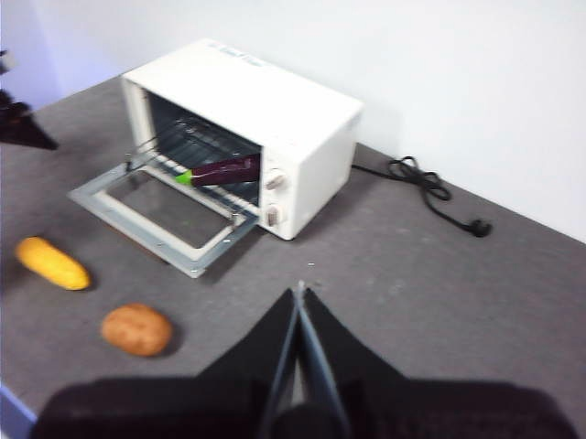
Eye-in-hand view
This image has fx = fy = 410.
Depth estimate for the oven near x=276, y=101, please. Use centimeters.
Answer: The estimated depth of the oven near x=276, y=101 from the camera is 68.0 centimeters.
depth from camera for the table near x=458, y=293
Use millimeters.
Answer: The z-distance from the camera to the table near x=458, y=293 is 706 millimeters.
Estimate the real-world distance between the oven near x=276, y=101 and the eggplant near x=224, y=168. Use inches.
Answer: The distance of the oven near x=276, y=101 from the eggplant near x=224, y=168 is about 5.5 inches.
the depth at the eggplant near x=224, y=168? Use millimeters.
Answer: The distance from the camera to the eggplant near x=224, y=168 is 683 millimeters.
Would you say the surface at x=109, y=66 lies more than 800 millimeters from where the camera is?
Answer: yes
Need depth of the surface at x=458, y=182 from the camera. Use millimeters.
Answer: Looking through the camera, the surface at x=458, y=182 is about 901 millimeters away.
